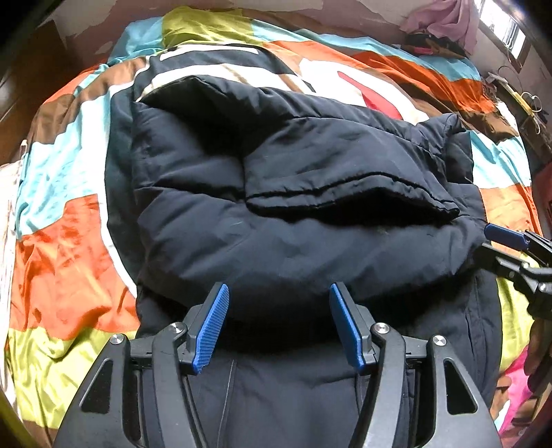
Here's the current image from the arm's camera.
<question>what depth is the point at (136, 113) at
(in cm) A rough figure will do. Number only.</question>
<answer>18</answer>
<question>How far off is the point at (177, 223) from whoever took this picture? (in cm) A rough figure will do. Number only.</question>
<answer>16</answer>
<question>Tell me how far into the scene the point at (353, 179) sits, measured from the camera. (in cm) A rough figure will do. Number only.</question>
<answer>16</answer>
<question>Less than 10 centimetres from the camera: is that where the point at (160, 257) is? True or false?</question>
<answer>False</answer>
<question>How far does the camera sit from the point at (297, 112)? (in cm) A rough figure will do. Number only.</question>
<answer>18</answer>
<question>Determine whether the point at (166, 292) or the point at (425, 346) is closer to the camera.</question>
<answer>point at (425, 346)</answer>
